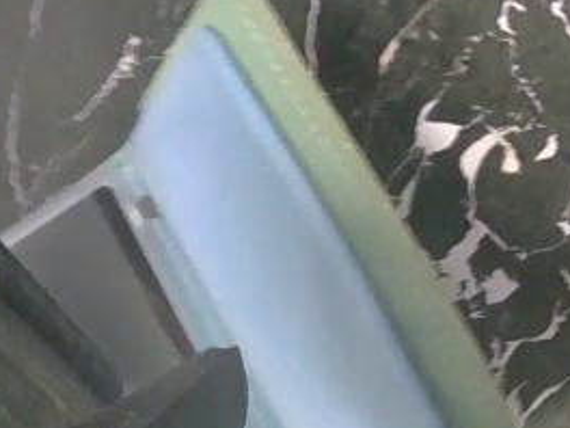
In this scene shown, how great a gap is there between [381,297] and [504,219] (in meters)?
0.042

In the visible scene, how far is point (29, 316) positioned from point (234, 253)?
39mm

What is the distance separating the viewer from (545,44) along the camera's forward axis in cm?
17.9

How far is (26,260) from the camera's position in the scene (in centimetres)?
24.6

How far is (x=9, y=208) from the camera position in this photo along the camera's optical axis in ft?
0.844

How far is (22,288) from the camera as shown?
0.192 meters

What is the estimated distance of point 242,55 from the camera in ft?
0.548

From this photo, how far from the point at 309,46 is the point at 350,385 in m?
0.076

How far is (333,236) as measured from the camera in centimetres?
16.3

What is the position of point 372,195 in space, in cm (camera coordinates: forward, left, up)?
(16.2, -1.6, 0.3)

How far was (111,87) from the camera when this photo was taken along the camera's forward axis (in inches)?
9.29

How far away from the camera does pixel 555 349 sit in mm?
186

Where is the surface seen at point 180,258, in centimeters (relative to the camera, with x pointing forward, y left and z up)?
(20.8, 2.1, -1.0)

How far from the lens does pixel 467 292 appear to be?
0.195m

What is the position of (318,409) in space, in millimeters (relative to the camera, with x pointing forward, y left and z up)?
(183, -7, -38)

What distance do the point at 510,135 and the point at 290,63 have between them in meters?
0.050
